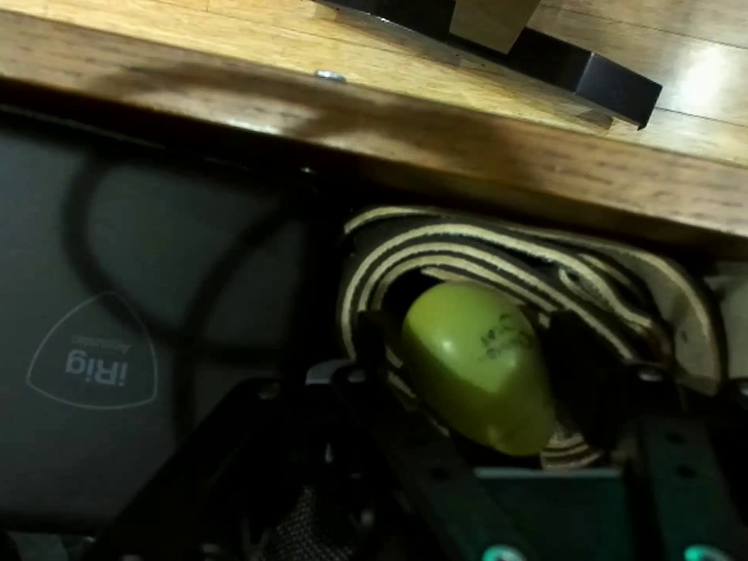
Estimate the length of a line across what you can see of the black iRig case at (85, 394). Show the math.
True span ≈ 11.0 cm
Edge pixels: (57, 531), (138, 142)
Span in pixels = √((138 − 57)² + (531 − 142)²) = 397 px
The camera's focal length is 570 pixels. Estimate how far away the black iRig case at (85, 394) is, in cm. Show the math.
Distance from the camera = focal length × true span ÷ span in pixels = 570 × 11.0 ÷ 397 = 15.8 cm
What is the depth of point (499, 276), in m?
0.183
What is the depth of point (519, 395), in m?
0.152
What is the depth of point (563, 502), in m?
0.090
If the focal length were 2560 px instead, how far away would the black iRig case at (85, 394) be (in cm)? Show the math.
Distance from the camera = focal length × true span ÷ span in pixels = 2560 × 11.0 ÷ 397 = 70.9 cm
